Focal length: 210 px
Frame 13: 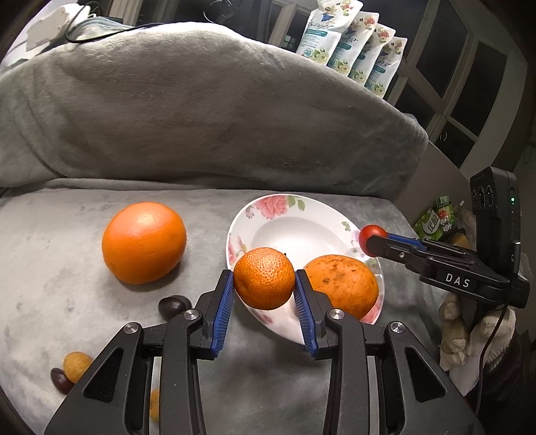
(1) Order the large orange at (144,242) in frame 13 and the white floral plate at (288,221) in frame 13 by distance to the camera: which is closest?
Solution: the large orange
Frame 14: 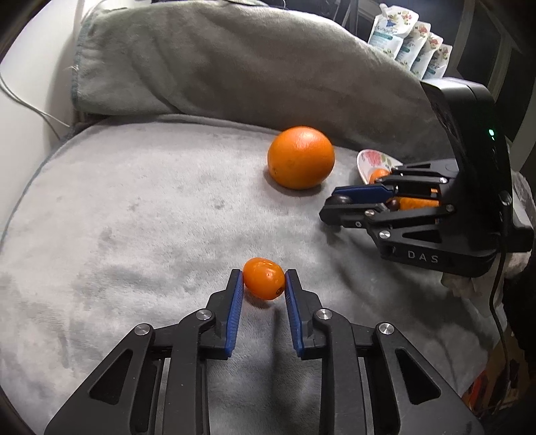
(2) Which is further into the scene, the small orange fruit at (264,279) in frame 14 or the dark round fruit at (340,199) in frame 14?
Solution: the dark round fruit
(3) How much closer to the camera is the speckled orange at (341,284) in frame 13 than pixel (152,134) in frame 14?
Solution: 3.5 in
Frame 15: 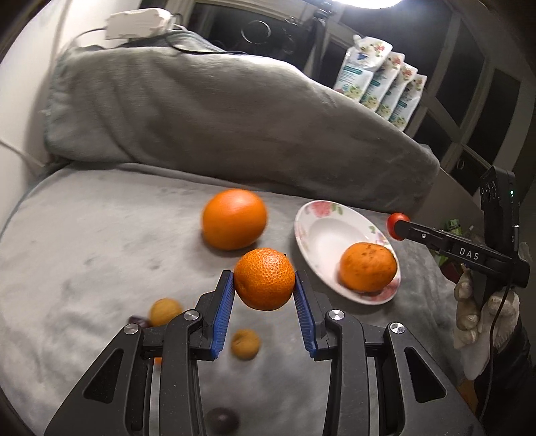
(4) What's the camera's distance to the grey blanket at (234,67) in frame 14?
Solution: 8.3 in
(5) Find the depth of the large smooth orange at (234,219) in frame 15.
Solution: 7.9 in
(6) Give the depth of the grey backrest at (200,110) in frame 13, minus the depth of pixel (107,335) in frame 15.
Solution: 2.7 in
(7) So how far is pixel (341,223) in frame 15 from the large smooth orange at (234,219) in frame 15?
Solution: 7.7 in
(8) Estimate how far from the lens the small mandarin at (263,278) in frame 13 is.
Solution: 4.1 in
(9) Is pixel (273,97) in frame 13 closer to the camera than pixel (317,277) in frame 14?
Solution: no
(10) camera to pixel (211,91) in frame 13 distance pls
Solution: 6.8 in
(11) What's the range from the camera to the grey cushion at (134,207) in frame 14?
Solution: 6.0 in
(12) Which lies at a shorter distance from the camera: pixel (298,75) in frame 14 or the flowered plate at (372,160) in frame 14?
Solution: pixel (298,75) in frame 14
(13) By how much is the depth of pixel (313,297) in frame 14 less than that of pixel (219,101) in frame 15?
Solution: 5.3 in
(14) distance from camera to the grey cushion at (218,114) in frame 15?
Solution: 9.6 in
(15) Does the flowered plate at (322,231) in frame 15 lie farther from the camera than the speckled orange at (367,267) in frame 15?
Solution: yes
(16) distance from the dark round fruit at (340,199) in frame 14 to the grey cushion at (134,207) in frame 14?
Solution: 7.2 in
